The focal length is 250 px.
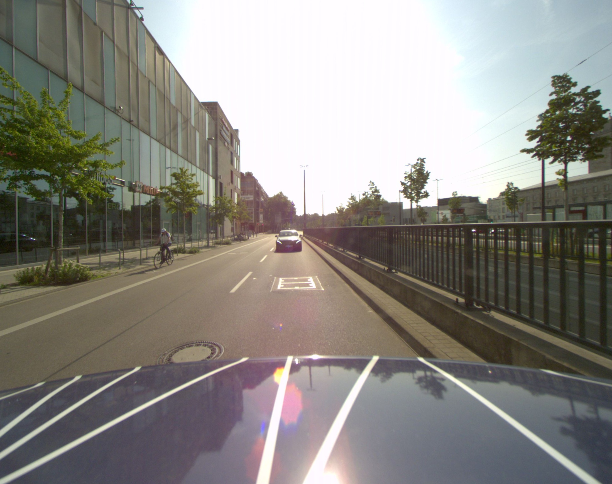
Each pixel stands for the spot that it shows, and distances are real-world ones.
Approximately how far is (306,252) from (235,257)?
15.0ft

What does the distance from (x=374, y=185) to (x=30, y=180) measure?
27.1m

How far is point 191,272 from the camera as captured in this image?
1013cm

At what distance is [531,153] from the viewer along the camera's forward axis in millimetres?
9039

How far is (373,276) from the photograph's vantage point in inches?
240

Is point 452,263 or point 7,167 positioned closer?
point 452,263

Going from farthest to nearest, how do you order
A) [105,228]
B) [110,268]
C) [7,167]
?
[105,228]
[110,268]
[7,167]

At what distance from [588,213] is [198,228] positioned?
36.3 metres

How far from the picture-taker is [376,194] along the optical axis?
1144 inches

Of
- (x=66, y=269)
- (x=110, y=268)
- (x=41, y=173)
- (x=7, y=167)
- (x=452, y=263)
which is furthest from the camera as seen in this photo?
(x=110, y=268)

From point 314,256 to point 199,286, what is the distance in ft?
26.3

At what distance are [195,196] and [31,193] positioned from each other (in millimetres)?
10539

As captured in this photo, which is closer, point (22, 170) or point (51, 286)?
point (22, 170)

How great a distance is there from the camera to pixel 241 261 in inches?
533

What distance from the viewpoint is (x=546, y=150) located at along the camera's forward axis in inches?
365

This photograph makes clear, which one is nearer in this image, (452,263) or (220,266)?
(452,263)

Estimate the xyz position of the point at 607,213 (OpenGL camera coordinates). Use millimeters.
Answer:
(22288, 2176, -20207)

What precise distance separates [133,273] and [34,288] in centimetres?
314

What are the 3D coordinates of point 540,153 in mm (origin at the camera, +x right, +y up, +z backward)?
(7786, 2959, -8850)

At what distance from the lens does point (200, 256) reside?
16.6 metres

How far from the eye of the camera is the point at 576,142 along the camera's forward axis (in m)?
8.51

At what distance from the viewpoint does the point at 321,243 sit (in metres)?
17.4

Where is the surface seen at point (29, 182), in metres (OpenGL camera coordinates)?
(-8.19, 1.75, -6.91)
